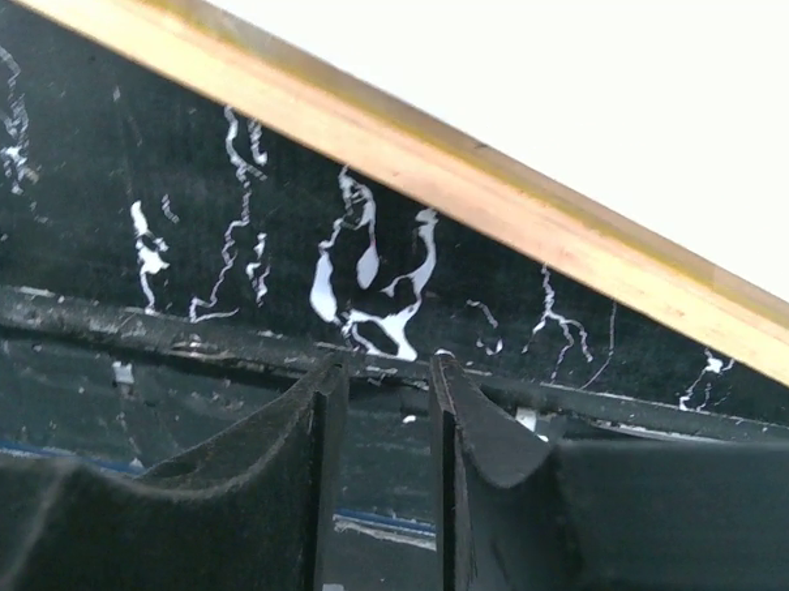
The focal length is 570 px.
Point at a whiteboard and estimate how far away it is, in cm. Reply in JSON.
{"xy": [741, 108], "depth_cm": 13.9}
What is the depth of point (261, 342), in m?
0.21
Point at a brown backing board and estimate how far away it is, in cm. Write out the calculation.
Position in the image: (142, 17)
Edge pixels: (472, 227), (507, 157)
Apparent size = √((507 − 472)² + (227 − 157)²) = 78 px
Physical size ≈ 2.0 cm
Distance = focal length × physical size / apparent size = 570 × 2.0 / 78 = 14.6 cm
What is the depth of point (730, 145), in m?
0.14
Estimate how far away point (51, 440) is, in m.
0.26
